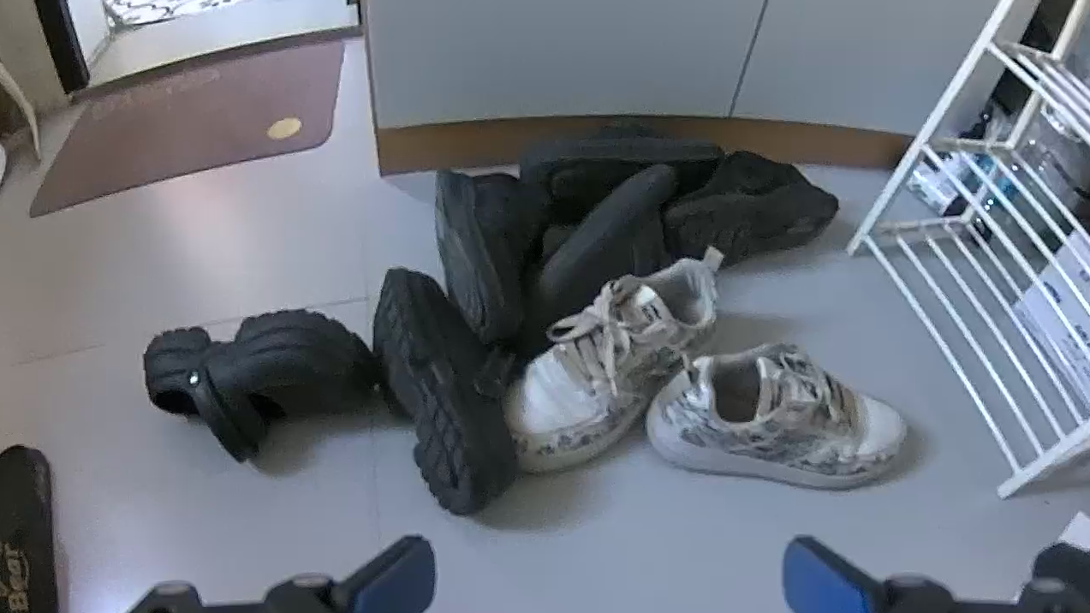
<question>Is the chunky black shoe @ column 447, row 392's width under 2 inches? (Y/N)</question>
<answer>N.</answer>
<question>Which of the black clog @ column 259, row 362 and the brown mat @ column 194, row 122 is the camera farther from?</question>
<answer>The brown mat.</answer>
